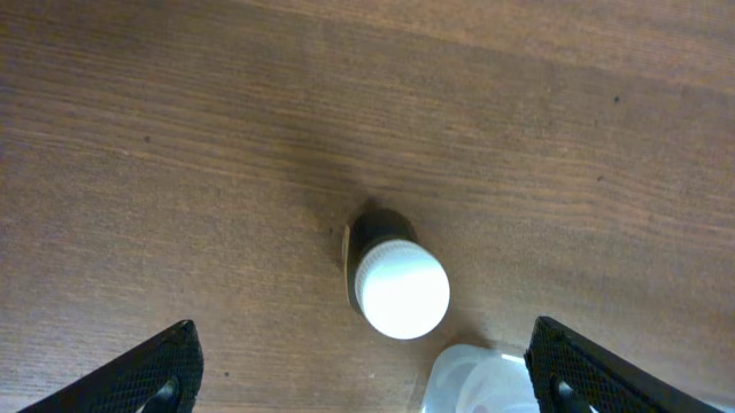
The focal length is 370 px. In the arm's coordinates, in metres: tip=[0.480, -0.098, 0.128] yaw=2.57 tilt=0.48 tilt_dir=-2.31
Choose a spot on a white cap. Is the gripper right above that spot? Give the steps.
White cap: pixel (401, 288)
Going straight down, the gripper lands at: (358, 313)
Error right in the image ≈ 0.013 m
Error up in the image ≈ 0.009 m
Image right, in the arm's axes = (cos(yaw), sin(yaw)) = (cos(2.57), sin(2.57)) = (-0.841, 0.541)
Image up, in the arm's axes = (-sin(yaw), cos(yaw)) = (-0.541, -0.841)
Move = error right × image right + error up × image up = 0.013 × (-0.841, 0.541) + 0.009 × (-0.541, -0.841) = (-0.016, -0.001) m
New position = tip + move = (0.480, -0.098) + (-0.016, -0.001) = (0.464, -0.099) m
Length of the move = √((-0.016)² + (-0.001)²) = 0.016 m
Lined up (within 0.02 m)? 0.016 < 0.02, so yes
